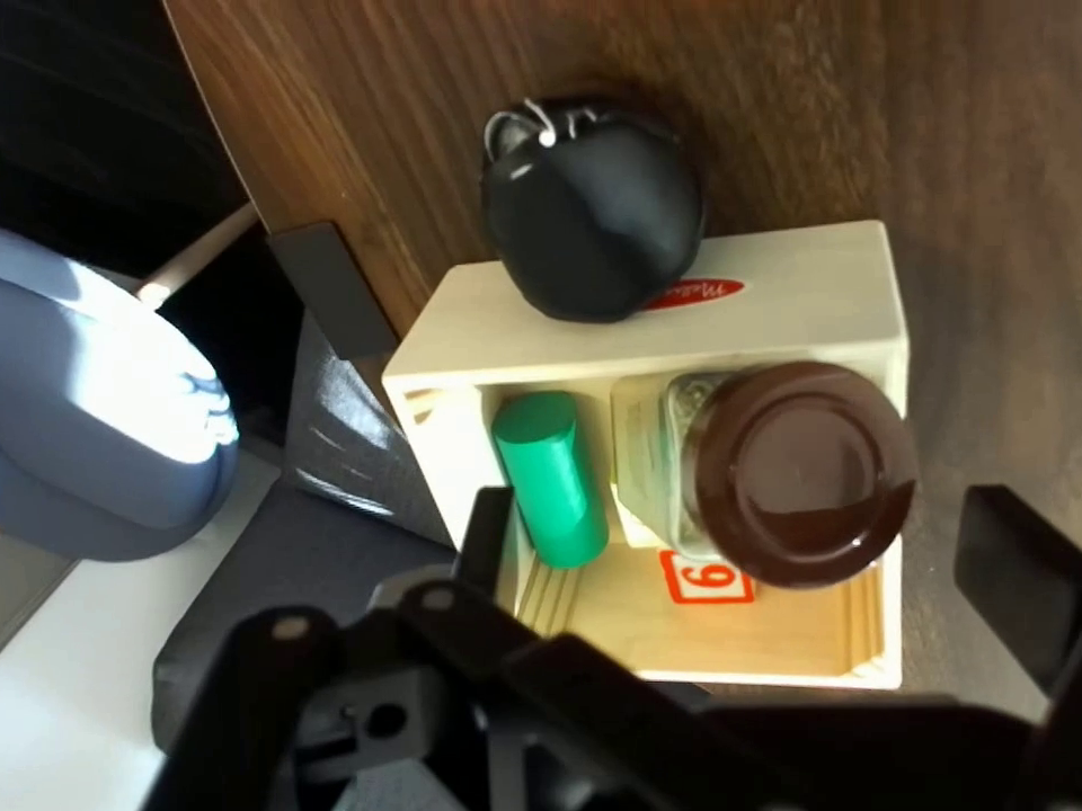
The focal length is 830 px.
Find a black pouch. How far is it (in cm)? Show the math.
Location: (594, 213)
Edges: (481, 211), (702, 211)
Size in the image = 702 - 481 = 221 px
Real size ≈ 5.4 cm
Depth = focal length · real size / size in the image = 830 · 5.4 / 221 = 20.3 cm
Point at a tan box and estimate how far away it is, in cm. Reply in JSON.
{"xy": [798, 286], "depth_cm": 21.0}
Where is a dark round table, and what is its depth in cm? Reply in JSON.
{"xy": [1078, 225], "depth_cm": 22.3}
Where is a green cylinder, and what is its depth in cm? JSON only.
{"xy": [551, 480], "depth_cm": 27.6}
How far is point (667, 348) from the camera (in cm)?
19.7
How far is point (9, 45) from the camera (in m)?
1.401
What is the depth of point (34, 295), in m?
1.226
